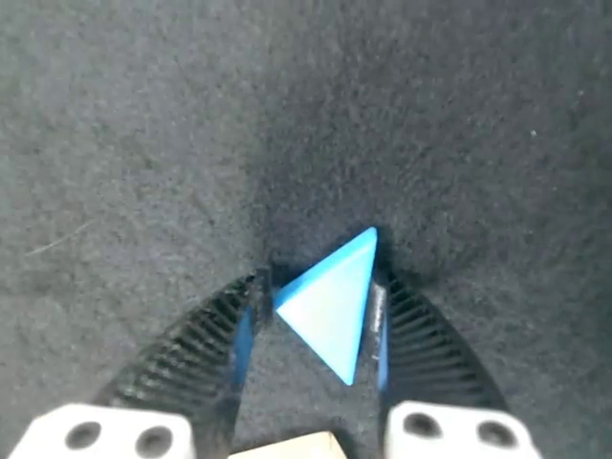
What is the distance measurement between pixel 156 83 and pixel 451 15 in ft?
0.210

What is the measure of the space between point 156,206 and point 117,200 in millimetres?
10

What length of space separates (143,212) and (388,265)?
0.214 feet

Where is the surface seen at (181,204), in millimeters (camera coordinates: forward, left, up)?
(110, 30, 5)

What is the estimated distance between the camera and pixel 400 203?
10.6cm

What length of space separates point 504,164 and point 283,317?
0.214 feet

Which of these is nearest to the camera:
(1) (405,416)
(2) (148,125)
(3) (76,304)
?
(1) (405,416)

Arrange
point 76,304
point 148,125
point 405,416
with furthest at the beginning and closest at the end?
1. point 76,304
2. point 148,125
3. point 405,416

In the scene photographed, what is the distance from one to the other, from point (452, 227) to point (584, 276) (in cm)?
3.7

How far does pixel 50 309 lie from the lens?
5.11 inches

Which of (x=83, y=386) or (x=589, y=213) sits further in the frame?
(x=83, y=386)

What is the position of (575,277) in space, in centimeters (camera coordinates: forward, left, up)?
(11.2, -7.0, -1.4)

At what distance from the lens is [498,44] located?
3.49 inches

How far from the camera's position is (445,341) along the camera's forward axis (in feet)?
0.316

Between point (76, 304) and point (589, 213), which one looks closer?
point (589, 213)

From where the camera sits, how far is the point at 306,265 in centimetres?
11.6

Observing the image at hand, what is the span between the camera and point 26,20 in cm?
9.3

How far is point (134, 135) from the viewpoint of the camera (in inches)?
4.06

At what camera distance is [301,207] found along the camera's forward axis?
0.108m

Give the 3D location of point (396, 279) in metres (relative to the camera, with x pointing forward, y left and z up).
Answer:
(0.114, -0.025, -0.015)

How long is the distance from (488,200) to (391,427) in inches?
2.26

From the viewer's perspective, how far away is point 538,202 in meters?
0.103

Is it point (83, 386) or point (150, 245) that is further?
point (83, 386)
